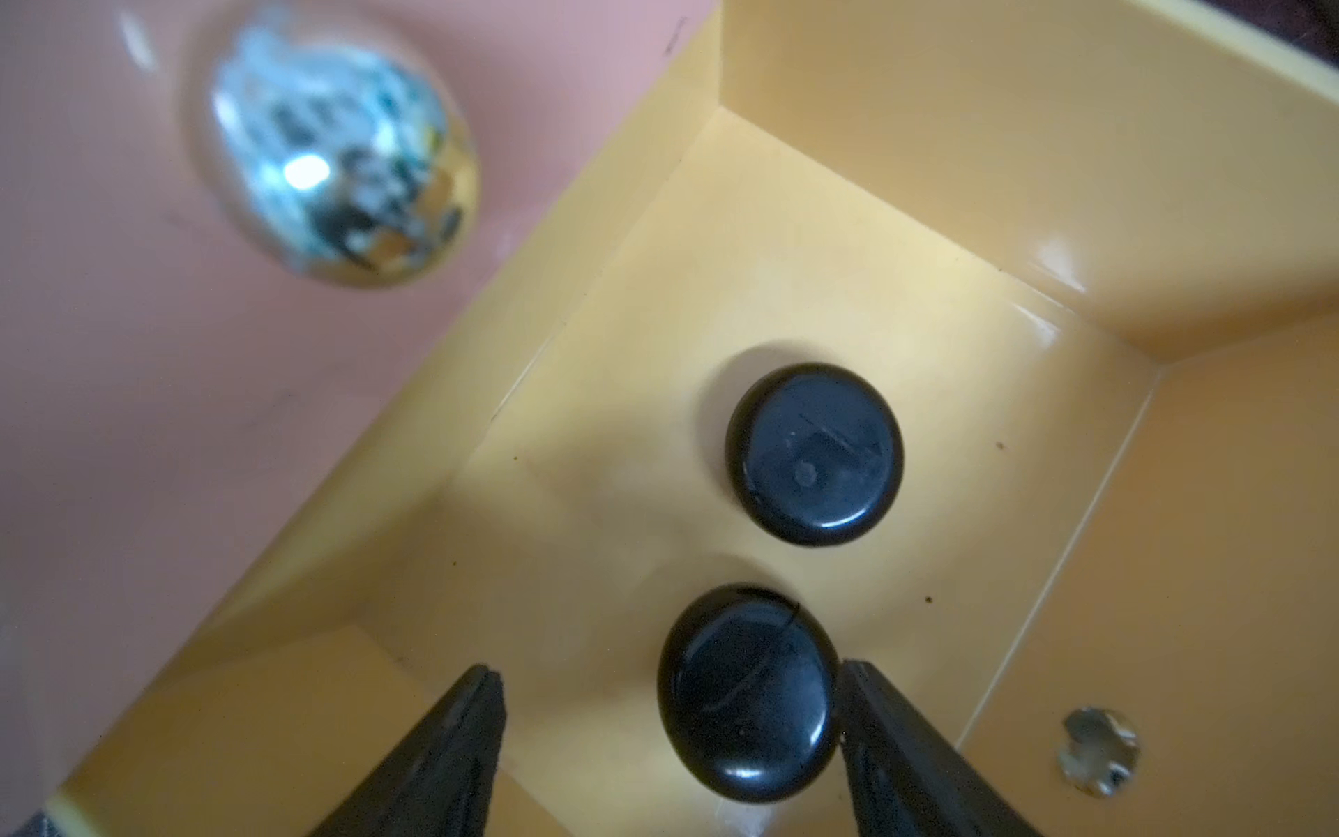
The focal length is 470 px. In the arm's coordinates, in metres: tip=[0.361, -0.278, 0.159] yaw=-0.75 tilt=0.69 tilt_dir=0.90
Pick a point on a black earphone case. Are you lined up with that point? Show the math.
Black earphone case: at (751, 696)
Going straight down, the gripper lands at: (676, 647)
Offset right in the picture ≈ 0.019 m
Offset up in the picture ≈ -0.010 m
Picture right, in the arm's axes = (cos(yaw), sin(yaw)) = (cos(-0.75), sin(-0.75)) = (0.732, -0.682)
Picture up, in the arm's axes = (-sin(yaw), cos(yaw)) = (0.682, 0.732)
Move = offset right × picture right + offset up × picture up = 0.019 × (0.732, -0.682) + (-0.010) × (0.682, 0.732) = (0.007, -0.020) m
New position = tip + move = (0.361, -0.278) + (0.007, -0.020) = (0.368, -0.298) m
Length of the move = √(0.007² + (-0.020)²) = 0.021 m
Lined up (within 0.02 m)? 0.021 ≥ 0.02, so no
